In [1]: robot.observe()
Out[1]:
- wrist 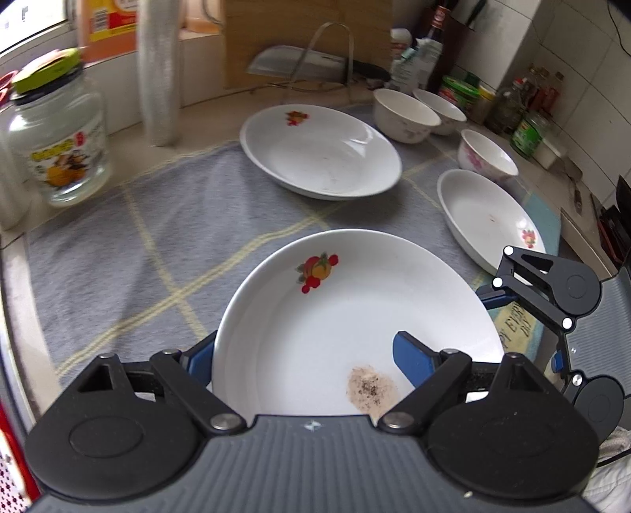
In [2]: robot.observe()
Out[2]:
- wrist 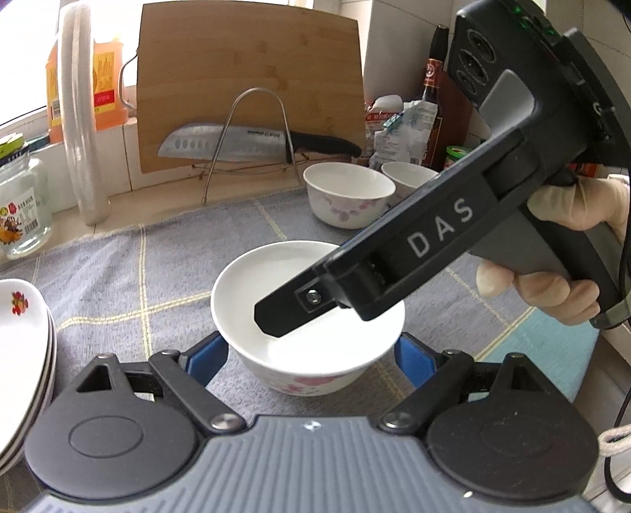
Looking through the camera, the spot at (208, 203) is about 0.367 m away.
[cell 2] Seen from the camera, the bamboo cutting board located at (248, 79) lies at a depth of 0.338 m.
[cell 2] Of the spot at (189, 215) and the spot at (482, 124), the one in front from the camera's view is the spot at (189, 215).
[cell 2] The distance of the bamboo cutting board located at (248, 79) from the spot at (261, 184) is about 0.159 m.
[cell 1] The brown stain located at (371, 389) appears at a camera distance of 0.154 m.
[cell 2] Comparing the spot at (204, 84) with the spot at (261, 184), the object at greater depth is the spot at (261, 184).
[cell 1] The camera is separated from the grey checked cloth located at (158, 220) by 0.235 m.
